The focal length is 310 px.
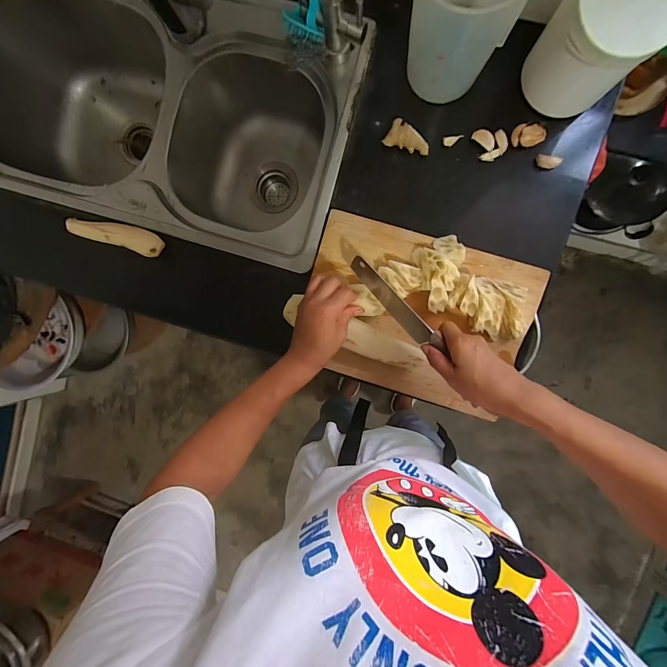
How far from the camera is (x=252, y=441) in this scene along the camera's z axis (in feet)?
1.194

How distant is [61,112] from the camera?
0.635 metres

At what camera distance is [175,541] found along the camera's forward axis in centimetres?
22.2

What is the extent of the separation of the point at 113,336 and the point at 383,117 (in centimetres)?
120.7

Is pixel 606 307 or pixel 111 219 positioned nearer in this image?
pixel 111 219

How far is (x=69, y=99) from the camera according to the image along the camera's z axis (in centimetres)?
63.9

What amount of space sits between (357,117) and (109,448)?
1.656 meters

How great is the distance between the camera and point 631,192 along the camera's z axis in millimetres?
901

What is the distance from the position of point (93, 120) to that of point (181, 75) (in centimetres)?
35.0

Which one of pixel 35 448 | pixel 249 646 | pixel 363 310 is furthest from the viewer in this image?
pixel 35 448

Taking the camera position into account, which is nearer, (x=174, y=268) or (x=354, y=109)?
(x=354, y=109)

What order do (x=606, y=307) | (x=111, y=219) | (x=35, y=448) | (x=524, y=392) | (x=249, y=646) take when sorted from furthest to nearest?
(x=35, y=448)
(x=606, y=307)
(x=111, y=219)
(x=524, y=392)
(x=249, y=646)

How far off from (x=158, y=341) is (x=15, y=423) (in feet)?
2.373

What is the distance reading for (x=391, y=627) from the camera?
17.2 centimetres

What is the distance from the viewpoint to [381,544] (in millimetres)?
210

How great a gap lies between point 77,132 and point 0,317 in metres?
0.466

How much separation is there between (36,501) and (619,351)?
261.2cm

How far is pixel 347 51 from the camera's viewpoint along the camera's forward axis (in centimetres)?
44.7

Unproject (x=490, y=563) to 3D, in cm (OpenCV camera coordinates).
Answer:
(10.7, 15.6, 20.9)

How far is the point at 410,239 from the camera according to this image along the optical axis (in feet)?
1.523

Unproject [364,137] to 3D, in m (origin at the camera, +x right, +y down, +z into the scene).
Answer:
(0.047, -0.296, 0.464)

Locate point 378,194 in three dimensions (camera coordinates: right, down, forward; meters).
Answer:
(0.070, -0.216, 0.479)

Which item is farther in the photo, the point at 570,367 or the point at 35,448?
the point at 35,448
